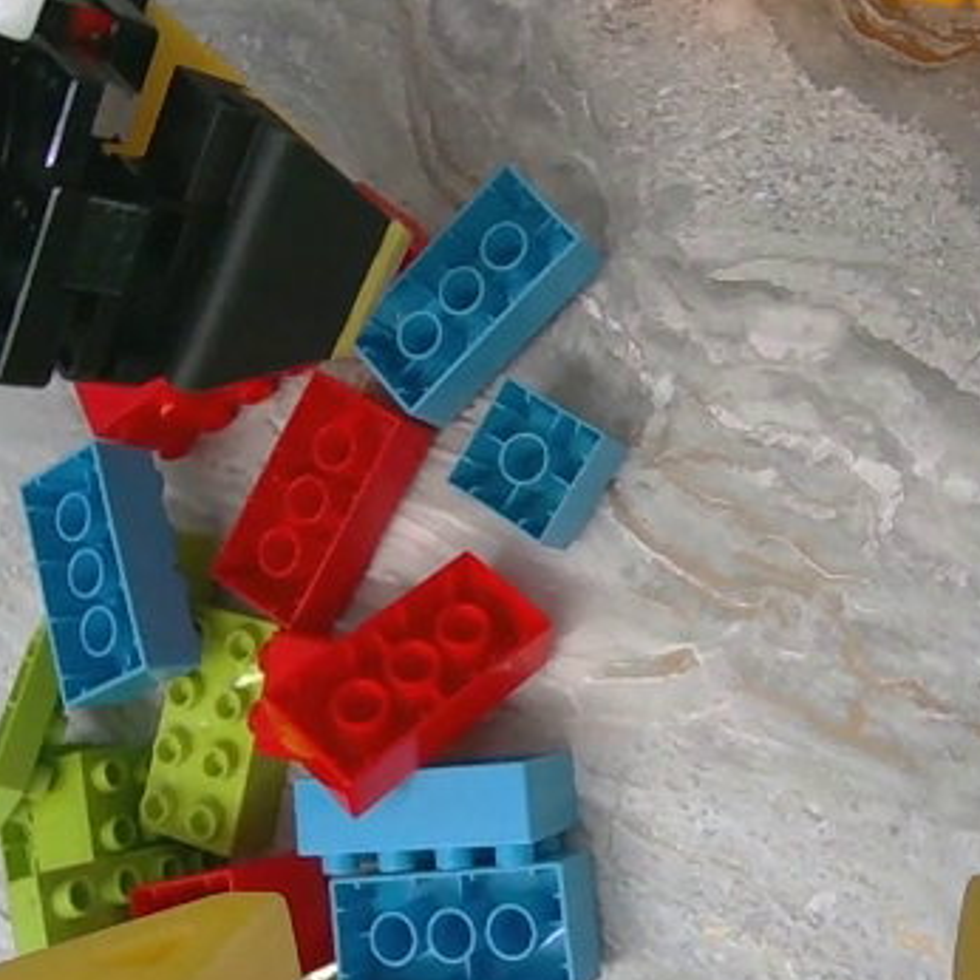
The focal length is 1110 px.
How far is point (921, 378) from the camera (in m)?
0.270
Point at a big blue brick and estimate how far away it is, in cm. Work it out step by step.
Position in the image: (491, 930)
Opposite edges: (337, 945), (597, 922)
Apparent span = sqrt((597 - 337)^2 + (945 - 922)^2) = 261 px
True span: about 6.7 cm
Distance = focal length * true span / apparent span = 1110 * 6.7 / 261 = 28.5 cm
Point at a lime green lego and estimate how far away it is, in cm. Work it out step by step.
Position in the image: (216, 788)
Opposite edges: (200, 847), (253, 618)
Apparent span = sqrt((253 - 200)^2 + (847 - 618)^2) = 235 px
True span: about 6.3 cm
Distance = focal length * true span / apparent span = 1110 * 6.3 / 235 = 29.8 cm
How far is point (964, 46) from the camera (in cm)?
27.7
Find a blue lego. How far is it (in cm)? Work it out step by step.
Position in the image: (511, 261)
Opposite edges: (386, 389), (555, 213)
Apparent span = sqrt((555 - 386)^2 + (389 - 213)^2) = 244 px
True span: about 6.3 cm
Distance = focal length * true span / apparent span = 1110 * 6.3 / 244 = 28.7 cm
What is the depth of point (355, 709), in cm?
26.2
